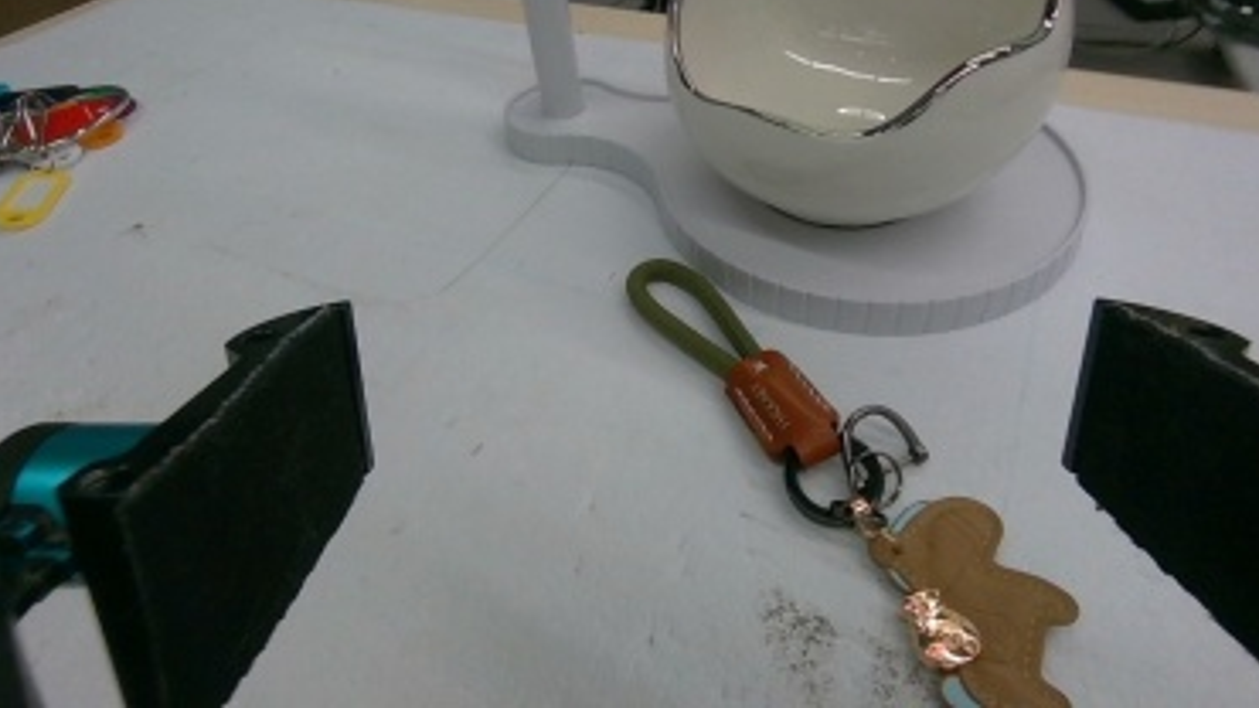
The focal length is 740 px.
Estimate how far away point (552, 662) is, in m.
0.182
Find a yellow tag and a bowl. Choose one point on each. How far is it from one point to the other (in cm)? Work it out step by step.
Yellow tag: pixel (32, 195), depth ≈ 36.3 cm
Bowl: pixel (869, 18), depth ≈ 29.4 cm
Difference in the image plane ≈ 39.6 cm
Depth difference = 36.3 − 29.4 = 6.9 cm
Total distance = √(difference in the image plane² + depth difference²) = √(39.6² + 6.9²) = 40.2 cm
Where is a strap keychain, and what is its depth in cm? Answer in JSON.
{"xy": [985, 610], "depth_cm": 18.0}
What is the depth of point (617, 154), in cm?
33.2
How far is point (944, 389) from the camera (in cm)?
23.4
